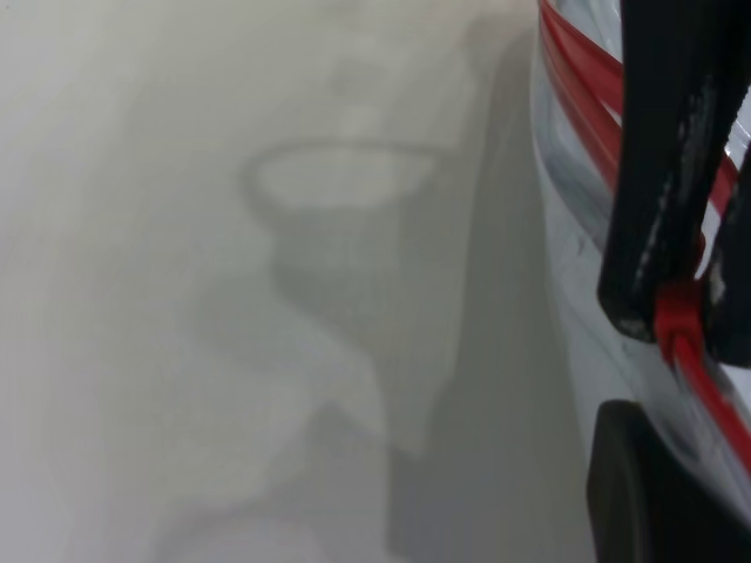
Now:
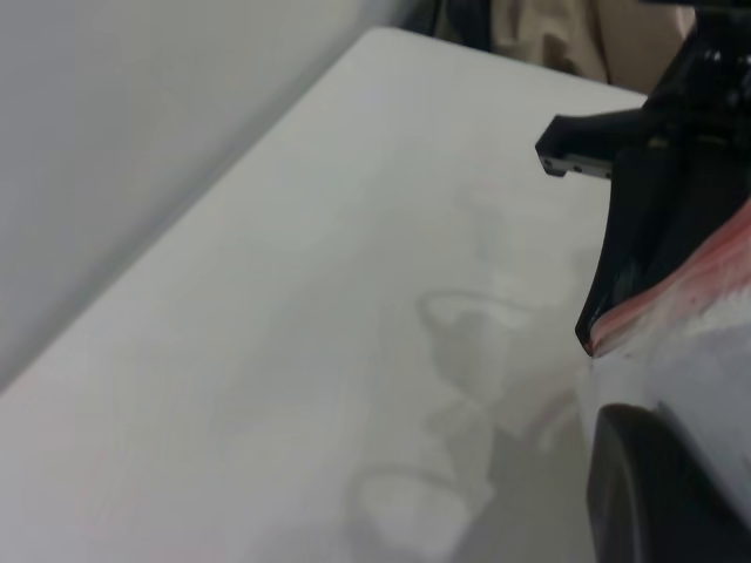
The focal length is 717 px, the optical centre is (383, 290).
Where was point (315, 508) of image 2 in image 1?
[68, 357]
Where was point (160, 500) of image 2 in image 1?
out of view
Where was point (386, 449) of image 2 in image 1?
[167, 257]
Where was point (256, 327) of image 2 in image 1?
out of view
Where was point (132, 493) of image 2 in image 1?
out of view
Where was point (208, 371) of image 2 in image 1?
out of view
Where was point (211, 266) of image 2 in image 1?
out of view
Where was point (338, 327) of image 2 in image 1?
[84, 97]
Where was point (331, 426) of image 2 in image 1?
[83, 239]
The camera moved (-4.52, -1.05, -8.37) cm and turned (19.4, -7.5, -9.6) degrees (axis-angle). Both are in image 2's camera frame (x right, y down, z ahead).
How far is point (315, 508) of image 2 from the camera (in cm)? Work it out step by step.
Match in image 1: (68, 357)
Lens distortion: small
Corrected for the turn = (68, 357) rotated by (-19.4, 7.5, 9.6) degrees = (127, 559)
Disparity in x = 127 - 315 = -188 px
Pixels from centre = 127 - 383 = -256 px
Depth = (focal length × move right - pixels from centre × move ahead) / disparity = (717 × (-4.52) - (-256) × (-8.37)) / (-188) = (-3240.84 - 2142.72) / (-188) = -5383.56 / (-188) = 28.6 cm
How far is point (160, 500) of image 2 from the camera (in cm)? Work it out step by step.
Match in image 1: out of view, so can't triangulate
Estimated depth ≈ 27.8 cm
